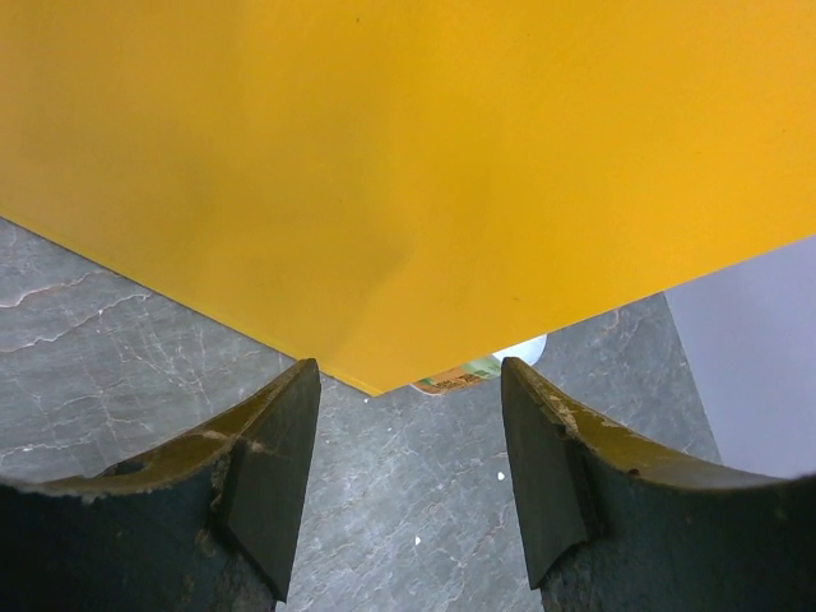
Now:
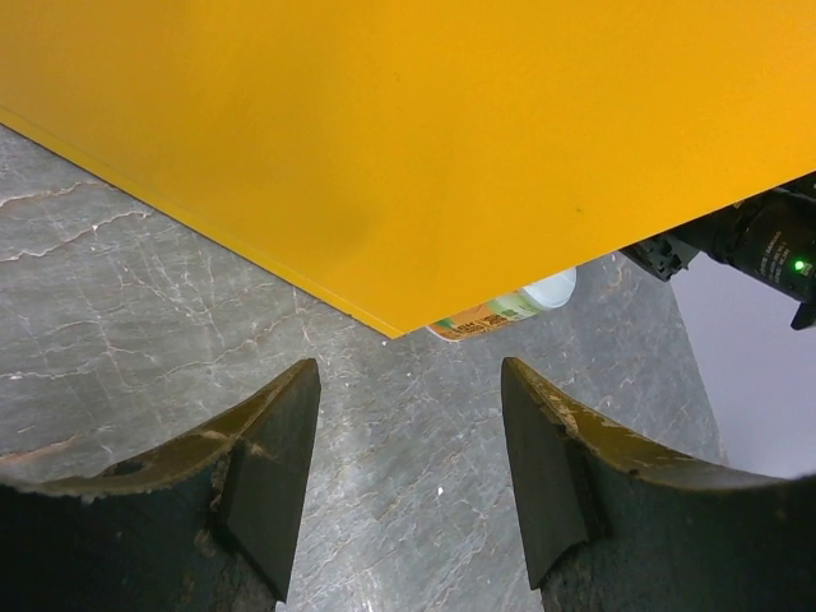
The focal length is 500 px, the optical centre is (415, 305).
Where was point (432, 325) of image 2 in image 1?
[415, 383]
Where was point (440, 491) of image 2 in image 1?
[417, 541]
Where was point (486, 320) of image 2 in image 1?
[462, 378]
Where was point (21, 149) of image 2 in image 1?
[40, 248]
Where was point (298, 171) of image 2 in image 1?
[270, 266]
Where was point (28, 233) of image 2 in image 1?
[43, 322]
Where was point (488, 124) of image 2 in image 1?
[423, 234]
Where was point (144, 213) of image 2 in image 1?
[144, 295]
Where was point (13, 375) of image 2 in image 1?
[25, 447]
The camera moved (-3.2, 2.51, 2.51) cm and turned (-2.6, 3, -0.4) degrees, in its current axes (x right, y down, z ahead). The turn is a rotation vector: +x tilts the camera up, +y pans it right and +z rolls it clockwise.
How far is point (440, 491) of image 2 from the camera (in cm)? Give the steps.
Match in image 1: (417, 541)
Lens distortion: small
With the camera's turn undone = (417, 541) rotated by (2.6, -3, 0.4) degrees = (389, 514)
Parallax in x = 389 - 440 = -51 px
Pixels from centre = 389 - 415 = -26 px
Depth = (focal length × move right - pixels from centre × move ahead) / parallax = (500 × (-3.2) - (-26) × 2.51) / (-51) = (-1600 - (-65.26)) / (-51) = -1534.74 / (-51) = 30.1 cm
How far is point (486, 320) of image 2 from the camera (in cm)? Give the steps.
Match in image 1: (462, 378)
Lens distortion: small
With the camera's turn undone = (462, 378) rotated by (2.6, -3, 0.4) degrees = (435, 355)
Parallax in x = 435 - 486 = -51 px
Pixels from centre = 435 - 415 = 20 px
Depth = (focal length × move right - pixels from centre × move ahead) / parallax = (500 × (-3.2) - 20 × 2.51) / (-51) = (-1600 - 50.2) / (-51) = -1650.2 / (-51) = 32.4 cm
